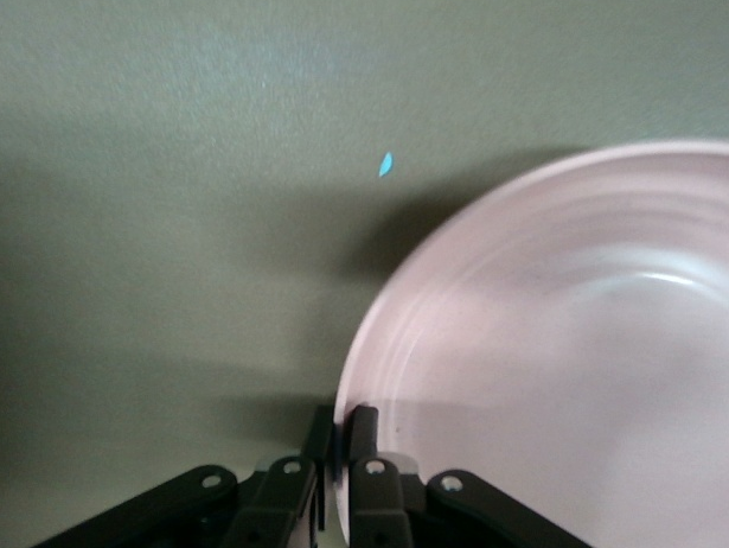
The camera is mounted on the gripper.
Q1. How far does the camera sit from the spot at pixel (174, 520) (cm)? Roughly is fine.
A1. It's 10 cm away.

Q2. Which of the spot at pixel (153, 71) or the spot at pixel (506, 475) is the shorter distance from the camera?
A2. The spot at pixel (153, 71) is the nearer one.

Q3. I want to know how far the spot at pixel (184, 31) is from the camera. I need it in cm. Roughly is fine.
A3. Estimated at 14 cm.

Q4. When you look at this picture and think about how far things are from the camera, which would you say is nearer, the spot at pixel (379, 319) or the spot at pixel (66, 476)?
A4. Looks like the spot at pixel (379, 319).

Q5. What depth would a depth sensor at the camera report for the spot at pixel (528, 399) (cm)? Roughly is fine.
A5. The depth is 16 cm.

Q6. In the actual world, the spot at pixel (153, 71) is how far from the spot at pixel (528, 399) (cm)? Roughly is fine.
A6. About 16 cm.

